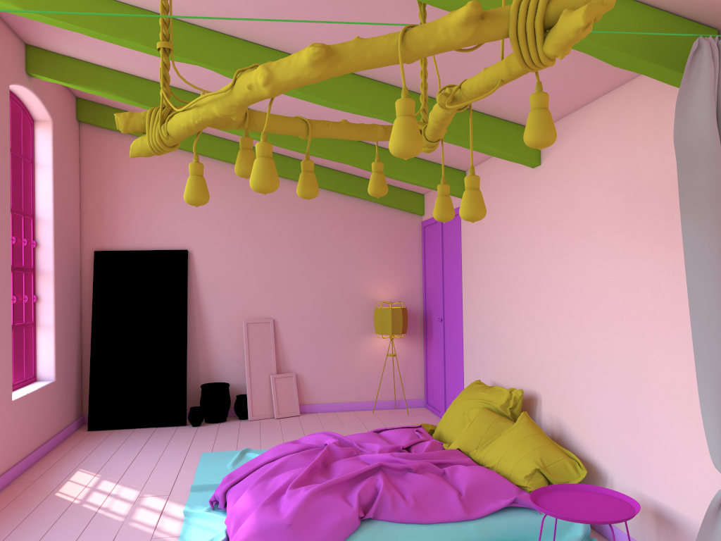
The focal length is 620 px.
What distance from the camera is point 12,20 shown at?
18.2 ft

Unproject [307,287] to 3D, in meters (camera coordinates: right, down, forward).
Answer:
(-0.72, 0.13, 8.41)

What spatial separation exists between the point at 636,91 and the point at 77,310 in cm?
674

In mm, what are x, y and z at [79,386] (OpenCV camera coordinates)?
(-3515, 1357, 7802)

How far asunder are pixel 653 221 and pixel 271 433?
5.02m

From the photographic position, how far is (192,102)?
89.5 inches

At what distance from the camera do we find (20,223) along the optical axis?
6505 millimetres

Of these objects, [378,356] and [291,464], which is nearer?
[291,464]

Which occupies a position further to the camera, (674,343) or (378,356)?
(378,356)

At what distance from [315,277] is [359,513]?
15.7ft

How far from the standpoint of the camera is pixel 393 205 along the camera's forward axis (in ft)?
27.8

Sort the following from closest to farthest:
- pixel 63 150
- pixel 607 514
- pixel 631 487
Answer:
pixel 607 514
pixel 631 487
pixel 63 150

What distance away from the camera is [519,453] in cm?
442

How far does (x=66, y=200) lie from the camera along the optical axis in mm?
7390

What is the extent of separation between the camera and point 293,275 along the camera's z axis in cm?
839

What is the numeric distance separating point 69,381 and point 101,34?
4431 millimetres

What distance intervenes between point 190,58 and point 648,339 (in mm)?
3672

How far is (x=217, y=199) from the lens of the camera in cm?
824

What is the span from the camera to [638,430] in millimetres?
3791

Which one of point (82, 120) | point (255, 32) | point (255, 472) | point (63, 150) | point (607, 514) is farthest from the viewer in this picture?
point (82, 120)

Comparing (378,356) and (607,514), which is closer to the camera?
(607,514)

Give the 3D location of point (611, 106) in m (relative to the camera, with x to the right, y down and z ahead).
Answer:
(1.62, -1.11, 4.03)

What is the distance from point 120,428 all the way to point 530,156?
5709 millimetres
